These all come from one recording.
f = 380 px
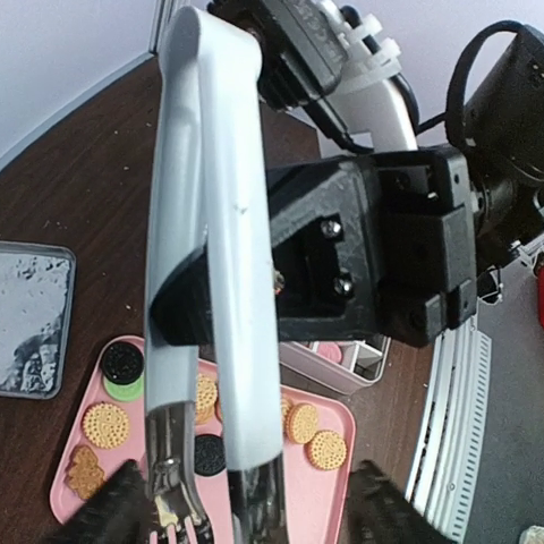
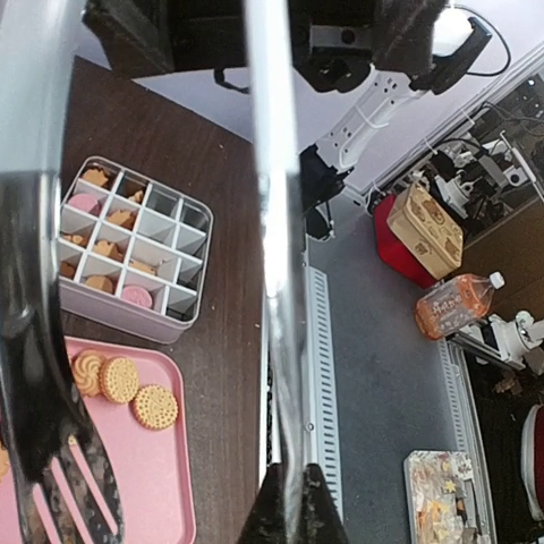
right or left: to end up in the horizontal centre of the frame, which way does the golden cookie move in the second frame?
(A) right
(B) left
A
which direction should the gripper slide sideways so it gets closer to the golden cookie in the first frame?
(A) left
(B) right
A
